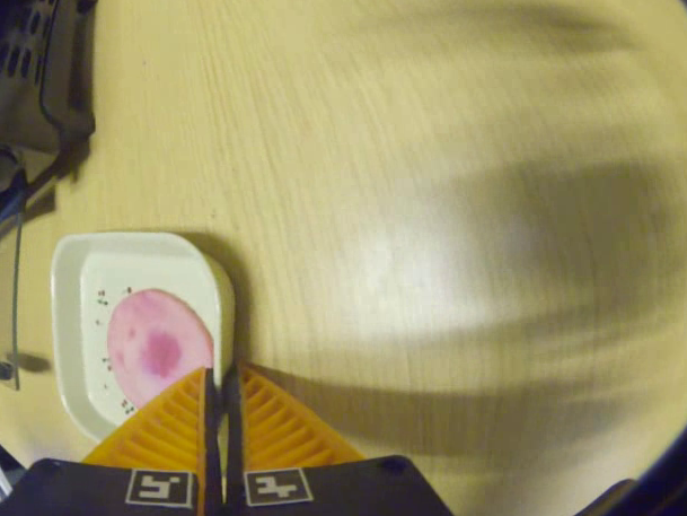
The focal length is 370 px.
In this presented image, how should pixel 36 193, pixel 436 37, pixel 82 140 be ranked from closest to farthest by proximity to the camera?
pixel 436 37
pixel 82 140
pixel 36 193

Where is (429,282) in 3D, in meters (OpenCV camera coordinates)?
(0.029, 0.009, 0.118)

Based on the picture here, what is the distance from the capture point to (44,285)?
21.8 cm

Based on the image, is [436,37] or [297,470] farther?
[436,37]

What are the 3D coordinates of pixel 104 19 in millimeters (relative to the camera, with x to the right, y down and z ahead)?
(-174, -225, 182)

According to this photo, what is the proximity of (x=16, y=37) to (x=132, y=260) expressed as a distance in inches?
7.88

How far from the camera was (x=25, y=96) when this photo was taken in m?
0.128

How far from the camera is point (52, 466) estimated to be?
5.1 centimetres

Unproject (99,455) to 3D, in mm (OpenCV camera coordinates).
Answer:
(-61, 67, 70)

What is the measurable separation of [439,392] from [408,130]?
10.2 centimetres

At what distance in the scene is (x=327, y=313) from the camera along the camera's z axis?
132 millimetres

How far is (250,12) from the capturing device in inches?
5.29

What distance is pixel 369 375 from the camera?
4.97 inches

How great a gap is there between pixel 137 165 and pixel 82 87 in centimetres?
11.0

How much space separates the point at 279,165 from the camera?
0.136 m

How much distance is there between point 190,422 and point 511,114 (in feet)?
0.513

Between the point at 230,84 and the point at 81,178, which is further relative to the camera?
the point at 81,178

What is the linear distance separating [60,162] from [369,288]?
0.254 m

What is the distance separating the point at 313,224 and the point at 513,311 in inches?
3.19

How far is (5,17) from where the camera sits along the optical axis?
4.10 inches

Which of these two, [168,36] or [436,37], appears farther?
[168,36]

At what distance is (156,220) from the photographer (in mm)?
164

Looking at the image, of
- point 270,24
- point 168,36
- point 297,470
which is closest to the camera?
point 297,470
